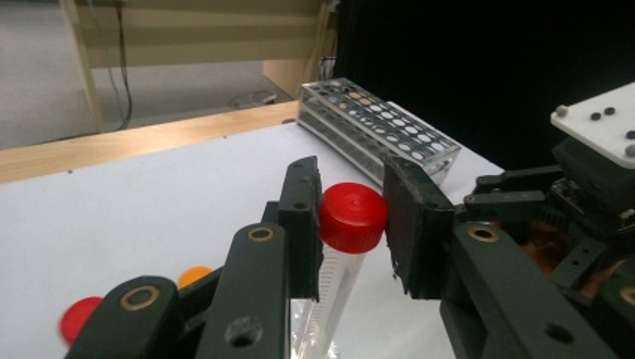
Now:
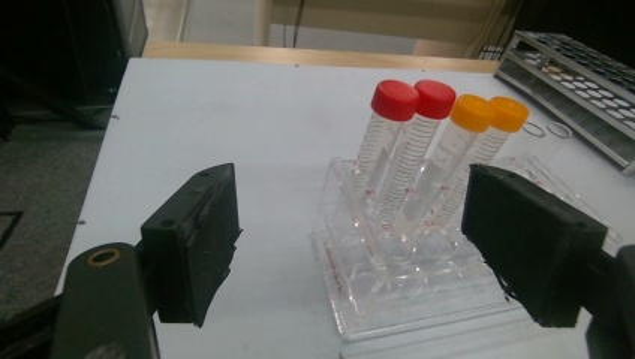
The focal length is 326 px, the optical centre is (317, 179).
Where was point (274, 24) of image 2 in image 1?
[96, 69]
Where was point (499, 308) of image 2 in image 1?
out of view
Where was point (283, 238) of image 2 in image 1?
out of view
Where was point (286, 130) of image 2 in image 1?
[43, 280]
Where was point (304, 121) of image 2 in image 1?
[71, 257]
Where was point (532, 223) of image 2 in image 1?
on the gripper
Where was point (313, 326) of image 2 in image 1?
out of view
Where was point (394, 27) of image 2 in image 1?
[233, 53]
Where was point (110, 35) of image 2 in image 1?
out of view
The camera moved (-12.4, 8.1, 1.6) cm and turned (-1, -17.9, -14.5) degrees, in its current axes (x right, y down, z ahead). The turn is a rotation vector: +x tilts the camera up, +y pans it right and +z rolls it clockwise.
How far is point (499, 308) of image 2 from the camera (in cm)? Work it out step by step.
In image 1: out of view, so can't triangulate
Depth ≈ 22.1 cm
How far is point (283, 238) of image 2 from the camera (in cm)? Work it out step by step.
In image 1: out of view, so can't triangulate
Depth ≈ 23.4 cm
